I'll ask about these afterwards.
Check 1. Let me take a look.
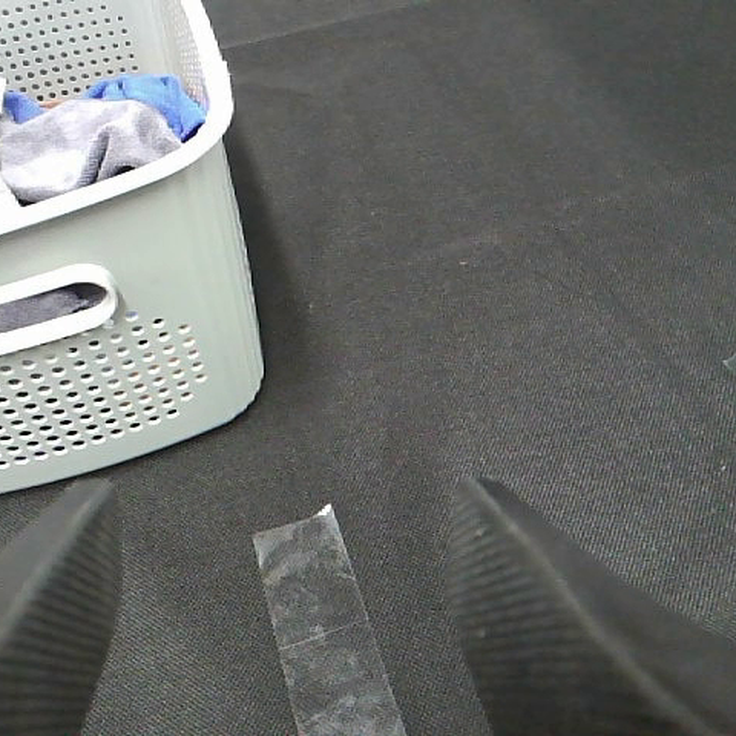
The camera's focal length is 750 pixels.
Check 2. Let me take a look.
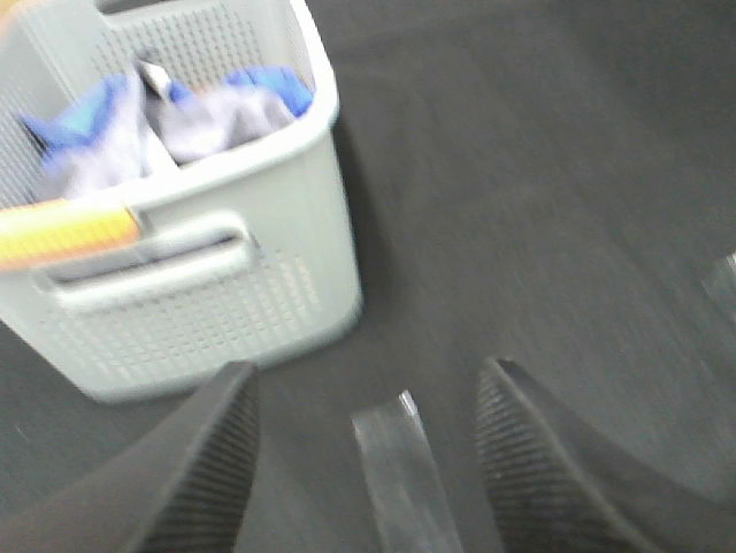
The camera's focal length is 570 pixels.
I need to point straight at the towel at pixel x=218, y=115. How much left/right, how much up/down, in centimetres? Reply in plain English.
The move is 12.1 centimeters left and 0.7 centimeters up.
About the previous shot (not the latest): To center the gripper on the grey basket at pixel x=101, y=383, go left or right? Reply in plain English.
My answer: left.
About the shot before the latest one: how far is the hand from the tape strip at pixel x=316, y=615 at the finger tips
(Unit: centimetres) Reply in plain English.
About 26.6 centimeters from the tape strip at pixel x=316, y=615.
